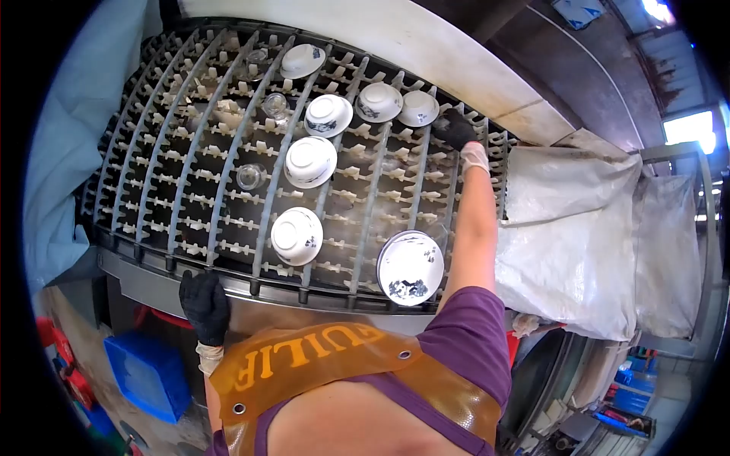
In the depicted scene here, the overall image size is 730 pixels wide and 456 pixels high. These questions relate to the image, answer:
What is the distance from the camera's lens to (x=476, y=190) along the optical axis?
0.41 meters

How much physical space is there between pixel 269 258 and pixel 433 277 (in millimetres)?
363

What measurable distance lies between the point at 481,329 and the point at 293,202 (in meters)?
0.42

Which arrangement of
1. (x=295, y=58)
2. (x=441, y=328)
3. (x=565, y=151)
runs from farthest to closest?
(x=565, y=151)
(x=295, y=58)
(x=441, y=328)

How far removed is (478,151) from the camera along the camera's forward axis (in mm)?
447

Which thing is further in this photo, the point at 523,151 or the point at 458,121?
the point at 523,151

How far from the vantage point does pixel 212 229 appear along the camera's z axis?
368 millimetres

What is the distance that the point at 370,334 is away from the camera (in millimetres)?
283

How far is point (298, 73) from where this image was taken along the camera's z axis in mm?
421

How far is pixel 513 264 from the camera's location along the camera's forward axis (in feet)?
1.99

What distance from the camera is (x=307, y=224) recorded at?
416mm

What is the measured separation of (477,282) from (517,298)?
0.31 m

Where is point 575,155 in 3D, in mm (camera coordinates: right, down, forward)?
(681, -251, 586)

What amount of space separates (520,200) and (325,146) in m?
0.59

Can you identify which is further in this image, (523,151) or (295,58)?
(523,151)

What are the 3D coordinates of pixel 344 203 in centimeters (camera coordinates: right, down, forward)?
(-12.7, -7.5, 78.4)

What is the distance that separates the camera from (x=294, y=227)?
40.5 cm

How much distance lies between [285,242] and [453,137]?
0.42 m

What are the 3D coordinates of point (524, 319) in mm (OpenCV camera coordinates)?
(476, 314, 632)

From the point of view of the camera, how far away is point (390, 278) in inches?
18.63

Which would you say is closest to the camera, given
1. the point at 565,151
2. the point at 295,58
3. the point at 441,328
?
the point at 441,328

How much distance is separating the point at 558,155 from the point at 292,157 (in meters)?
0.80
